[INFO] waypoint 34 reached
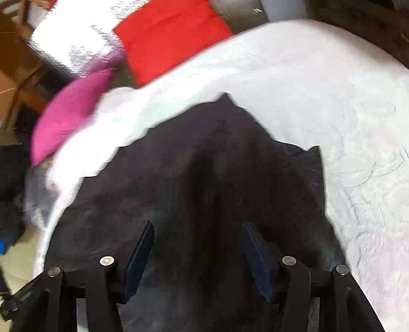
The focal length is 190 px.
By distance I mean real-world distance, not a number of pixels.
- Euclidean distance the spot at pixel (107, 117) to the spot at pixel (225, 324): 0.556 m
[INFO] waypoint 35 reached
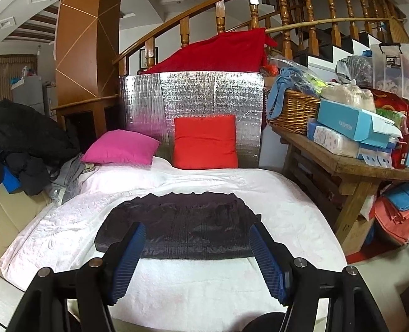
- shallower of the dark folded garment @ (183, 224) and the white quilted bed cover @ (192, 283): the white quilted bed cover
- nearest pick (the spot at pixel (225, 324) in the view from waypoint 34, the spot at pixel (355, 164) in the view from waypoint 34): the spot at pixel (225, 324) in the view from waypoint 34
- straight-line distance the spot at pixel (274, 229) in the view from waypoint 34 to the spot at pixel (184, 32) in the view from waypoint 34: 0.638 m
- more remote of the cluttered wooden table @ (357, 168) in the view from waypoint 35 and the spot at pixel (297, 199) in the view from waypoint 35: the spot at pixel (297, 199) in the view from waypoint 35
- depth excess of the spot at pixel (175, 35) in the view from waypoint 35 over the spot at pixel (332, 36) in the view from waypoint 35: 2.630 m
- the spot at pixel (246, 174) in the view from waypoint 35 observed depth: 1.036 m
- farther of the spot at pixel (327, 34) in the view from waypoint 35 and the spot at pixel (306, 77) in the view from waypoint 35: the spot at pixel (327, 34) in the view from waypoint 35
